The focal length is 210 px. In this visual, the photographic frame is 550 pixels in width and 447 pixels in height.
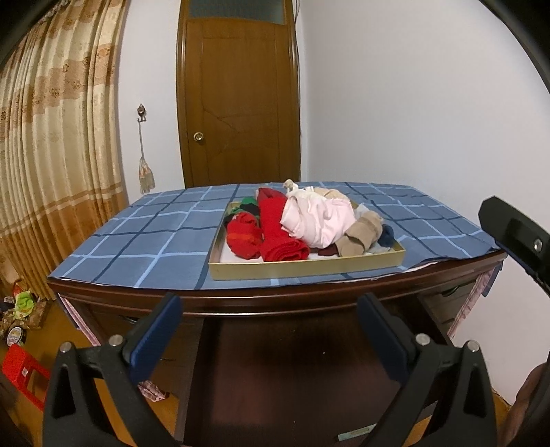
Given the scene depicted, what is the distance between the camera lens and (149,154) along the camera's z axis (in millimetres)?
1162

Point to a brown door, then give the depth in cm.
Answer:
(240, 103), 125.1 cm

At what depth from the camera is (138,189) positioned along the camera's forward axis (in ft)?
4.026

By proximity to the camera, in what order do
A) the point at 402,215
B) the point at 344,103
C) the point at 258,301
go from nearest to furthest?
the point at 258,301
the point at 402,215
the point at 344,103

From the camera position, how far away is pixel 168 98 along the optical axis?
1.047 meters

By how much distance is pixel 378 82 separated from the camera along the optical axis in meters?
0.757

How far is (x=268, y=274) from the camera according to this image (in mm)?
288

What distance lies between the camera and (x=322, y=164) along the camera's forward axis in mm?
1455

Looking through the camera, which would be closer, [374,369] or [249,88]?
[374,369]

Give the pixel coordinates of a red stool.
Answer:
[23, 371]

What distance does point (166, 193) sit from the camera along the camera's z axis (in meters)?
0.753

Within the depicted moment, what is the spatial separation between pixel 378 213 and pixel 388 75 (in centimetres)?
79.9

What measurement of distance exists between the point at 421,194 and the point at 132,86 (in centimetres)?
171.7

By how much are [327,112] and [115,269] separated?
145.5cm

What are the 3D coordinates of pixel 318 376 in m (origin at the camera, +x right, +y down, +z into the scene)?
(0.084, 0.242, 0.295)

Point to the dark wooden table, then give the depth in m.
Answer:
(275,302), 0.274 m

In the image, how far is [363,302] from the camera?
0.102 m

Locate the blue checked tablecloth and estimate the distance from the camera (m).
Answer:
(144, 237), 0.419 m

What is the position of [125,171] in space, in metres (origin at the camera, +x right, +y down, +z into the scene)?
(-0.971, -0.435, 1.133)

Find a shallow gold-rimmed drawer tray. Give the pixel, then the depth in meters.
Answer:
[305,267], 0.286 meters

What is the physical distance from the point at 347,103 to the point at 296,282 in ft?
3.996

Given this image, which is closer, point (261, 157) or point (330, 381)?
point (330, 381)
